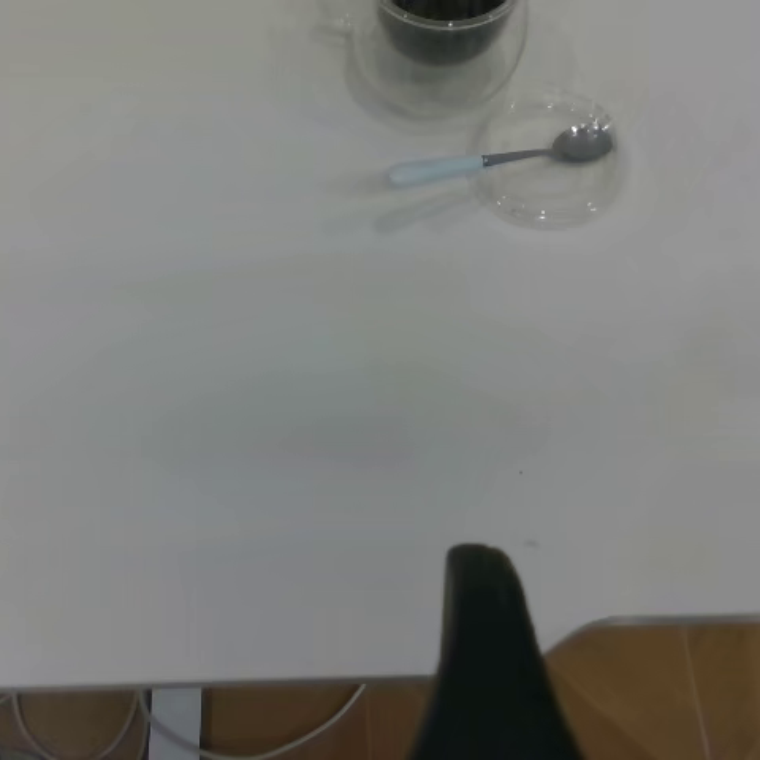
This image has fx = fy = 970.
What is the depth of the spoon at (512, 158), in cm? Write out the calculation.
True size ≈ 13.0 cm
Endpoints: (393, 184), (611, 137)
Apparent size = √((611 − 393)² + (184 − 137)²) = 223 px
Depth = focal length × true size / apparent size = 970 × 13.0 / 223 = 56.5 cm
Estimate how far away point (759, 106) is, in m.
0.582
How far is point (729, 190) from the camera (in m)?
0.557
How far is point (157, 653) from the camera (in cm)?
45.4
